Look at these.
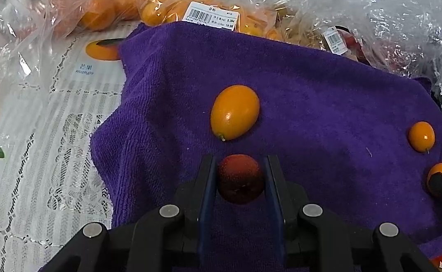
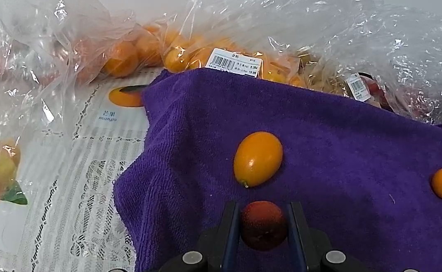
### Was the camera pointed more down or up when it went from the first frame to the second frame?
Up.

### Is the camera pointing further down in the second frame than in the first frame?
No.

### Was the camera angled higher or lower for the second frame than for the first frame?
Higher.

